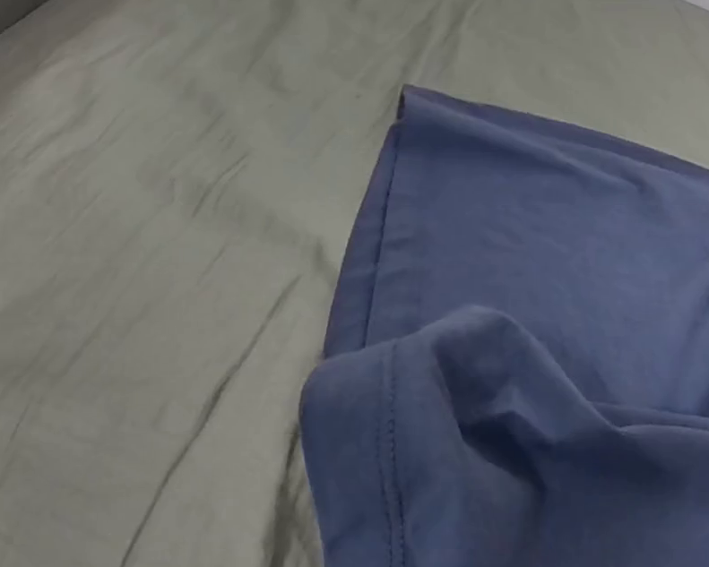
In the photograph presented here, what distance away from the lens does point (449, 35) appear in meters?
0.428

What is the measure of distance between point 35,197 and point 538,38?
1.423 feet

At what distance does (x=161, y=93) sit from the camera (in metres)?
0.348

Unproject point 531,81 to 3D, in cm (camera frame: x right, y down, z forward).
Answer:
(13.0, -16.8, 37.8)

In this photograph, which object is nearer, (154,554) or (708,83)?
(154,554)

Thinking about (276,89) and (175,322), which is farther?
(276,89)

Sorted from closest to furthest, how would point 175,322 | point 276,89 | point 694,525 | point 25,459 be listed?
point 694,525 → point 25,459 → point 175,322 → point 276,89

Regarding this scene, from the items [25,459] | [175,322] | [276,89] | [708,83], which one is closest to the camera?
[25,459]

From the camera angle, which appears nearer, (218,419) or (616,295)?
(218,419)

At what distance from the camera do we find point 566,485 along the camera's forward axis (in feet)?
0.474

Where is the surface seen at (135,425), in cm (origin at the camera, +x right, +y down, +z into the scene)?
(-8.4, 4.8, 17.9)

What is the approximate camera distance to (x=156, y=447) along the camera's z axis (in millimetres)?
172

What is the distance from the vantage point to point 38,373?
195 millimetres

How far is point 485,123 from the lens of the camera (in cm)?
30.3

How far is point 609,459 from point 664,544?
3.6cm

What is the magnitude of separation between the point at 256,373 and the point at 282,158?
140 mm

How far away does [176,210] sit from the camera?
25.9cm

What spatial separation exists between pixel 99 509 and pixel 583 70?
1.547 ft

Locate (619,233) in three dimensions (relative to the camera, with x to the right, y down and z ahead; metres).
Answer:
(0.137, -0.033, 0.248)

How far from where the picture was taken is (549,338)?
0.198 metres

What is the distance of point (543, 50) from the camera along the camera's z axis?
431 millimetres

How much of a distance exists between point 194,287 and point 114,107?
20.3 cm

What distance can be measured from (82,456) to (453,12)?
491mm
